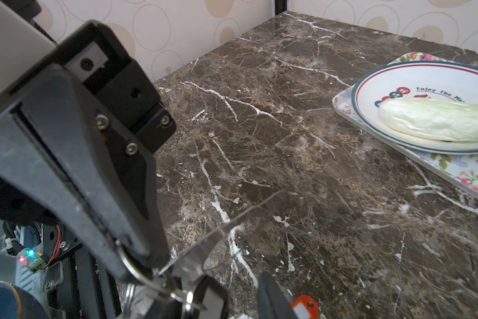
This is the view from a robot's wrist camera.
1. Does the left half of the photo contain less or more of the floral tray at x=463, y=170 than the right half?
less
2. To centre the floral tray at x=463, y=170 by extending the frame, which side should I extend, left or right?
right
3. Which answer, left or right, is the mistaken side of the gripper where the red-orange tag at x=305, y=306 sits in the camera view?
left
4. Which way should the gripper move sideways to bump into the red-orange tag at x=305, y=306, right or left, from the camera's view?
right
